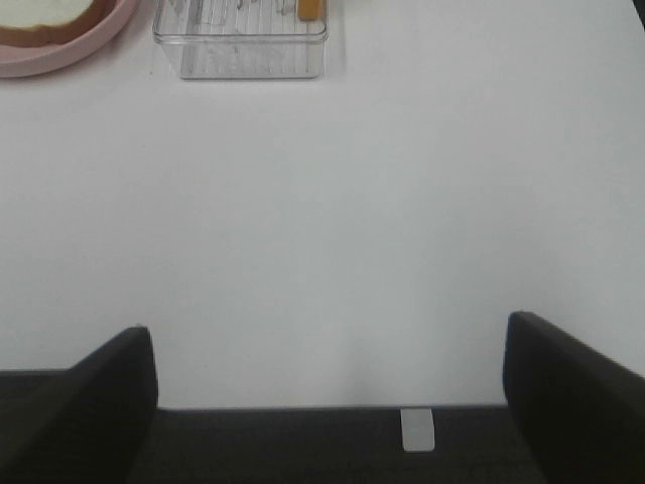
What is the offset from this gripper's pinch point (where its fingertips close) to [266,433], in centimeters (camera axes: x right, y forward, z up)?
(-3.3, 18.0, -9.2)

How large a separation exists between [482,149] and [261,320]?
212 millimetres

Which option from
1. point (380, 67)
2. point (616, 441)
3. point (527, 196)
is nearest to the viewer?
point (616, 441)

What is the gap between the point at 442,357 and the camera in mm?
320

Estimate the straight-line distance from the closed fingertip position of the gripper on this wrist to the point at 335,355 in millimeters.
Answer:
207

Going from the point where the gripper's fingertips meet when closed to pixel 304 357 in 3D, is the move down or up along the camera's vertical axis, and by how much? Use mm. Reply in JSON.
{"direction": "down", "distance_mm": 53}

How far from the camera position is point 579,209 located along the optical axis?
369 mm

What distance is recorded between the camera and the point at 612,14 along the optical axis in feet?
1.501

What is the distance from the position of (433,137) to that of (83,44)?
0.961 feet

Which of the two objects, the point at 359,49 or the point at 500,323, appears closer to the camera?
the point at 500,323

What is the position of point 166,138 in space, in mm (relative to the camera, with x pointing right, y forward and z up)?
(-122, 398, 67)

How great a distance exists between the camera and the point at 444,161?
0.387 m

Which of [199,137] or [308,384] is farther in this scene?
[199,137]

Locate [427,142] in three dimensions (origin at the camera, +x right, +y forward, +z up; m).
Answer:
(0.082, 0.395, 0.064)

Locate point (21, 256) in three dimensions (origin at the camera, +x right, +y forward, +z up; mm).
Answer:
(-208, 352, -22)

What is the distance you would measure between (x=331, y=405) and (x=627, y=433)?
0.248 metres

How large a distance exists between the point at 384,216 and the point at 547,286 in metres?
0.119

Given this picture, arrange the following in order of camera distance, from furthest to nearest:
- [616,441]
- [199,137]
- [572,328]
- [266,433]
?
[199,137]
[572,328]
[266,433]
[616,441]

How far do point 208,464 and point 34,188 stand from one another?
237 millimetres

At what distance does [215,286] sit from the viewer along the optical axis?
34.2 centimetres

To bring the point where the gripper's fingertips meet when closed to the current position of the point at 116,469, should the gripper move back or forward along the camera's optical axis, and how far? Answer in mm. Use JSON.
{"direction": "back", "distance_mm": 20}

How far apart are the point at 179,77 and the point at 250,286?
197 millimetres

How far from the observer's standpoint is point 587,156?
15.31 inches

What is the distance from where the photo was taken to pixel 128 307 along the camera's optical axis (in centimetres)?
33.6

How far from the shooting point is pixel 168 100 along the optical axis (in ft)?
1.361

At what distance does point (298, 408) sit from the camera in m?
0.310

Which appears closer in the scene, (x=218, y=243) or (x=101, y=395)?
(x=101, y=395)
